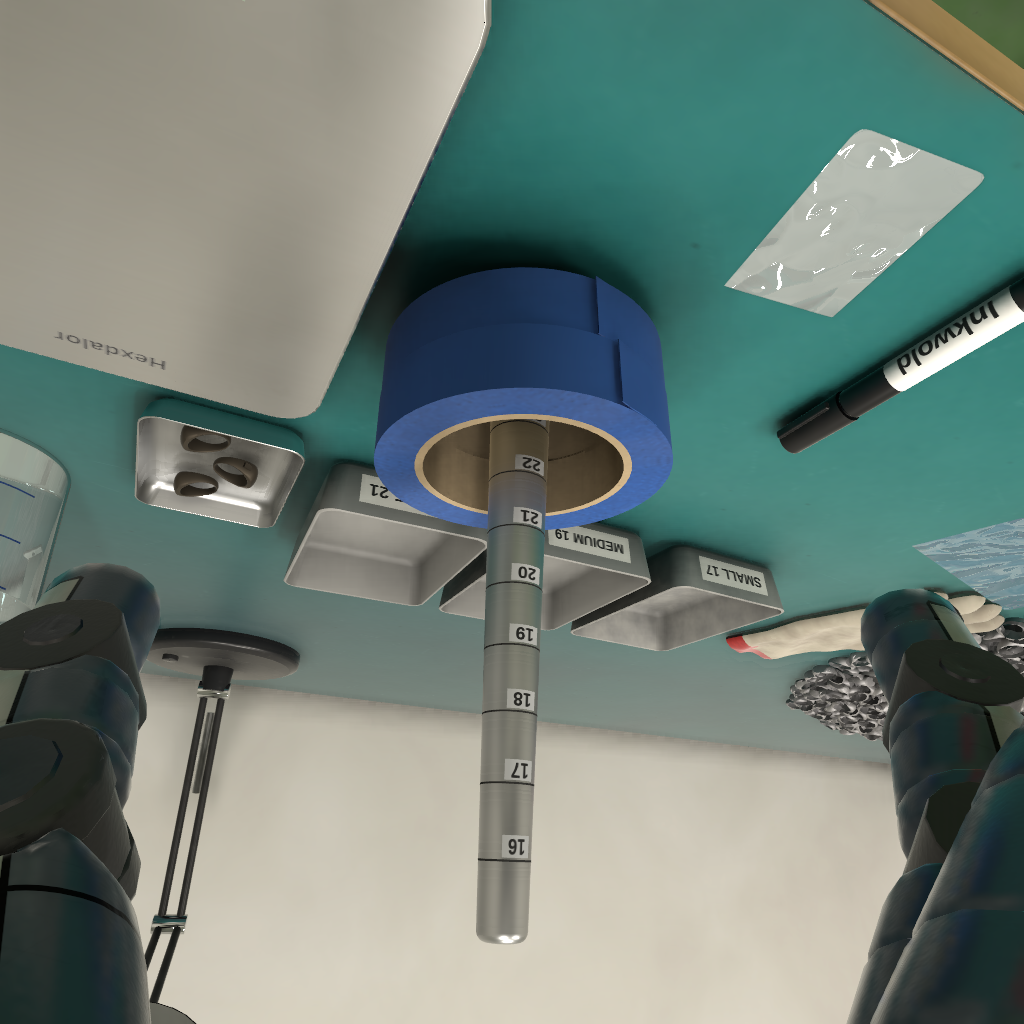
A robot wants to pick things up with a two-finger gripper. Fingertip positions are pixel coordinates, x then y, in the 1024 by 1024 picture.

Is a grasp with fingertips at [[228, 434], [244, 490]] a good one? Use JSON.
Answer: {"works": false, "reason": "blocked"}

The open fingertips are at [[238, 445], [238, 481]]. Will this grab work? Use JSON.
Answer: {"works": true}

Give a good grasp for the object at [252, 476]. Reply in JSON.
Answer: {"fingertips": [[200, 456], [270, 472]]}

